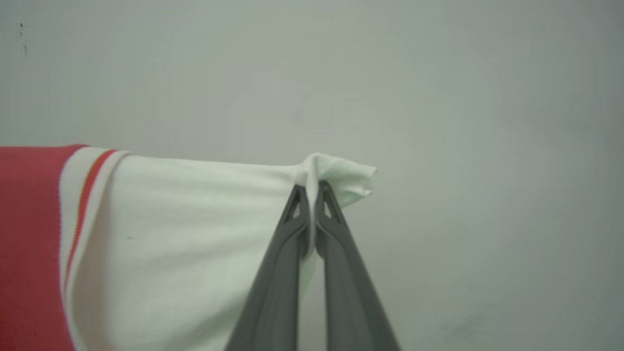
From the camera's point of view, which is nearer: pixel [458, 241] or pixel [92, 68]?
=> pixel [92, 68]
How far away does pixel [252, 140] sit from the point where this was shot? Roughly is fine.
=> about 0.31 m
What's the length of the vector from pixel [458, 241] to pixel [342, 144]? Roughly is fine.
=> about 0.25 m
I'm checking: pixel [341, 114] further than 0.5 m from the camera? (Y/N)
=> N
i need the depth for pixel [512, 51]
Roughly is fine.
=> about 0.31 m
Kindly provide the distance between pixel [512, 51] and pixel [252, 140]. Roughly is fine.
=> about 0.37 m
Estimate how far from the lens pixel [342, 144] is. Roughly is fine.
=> about 0.32 m
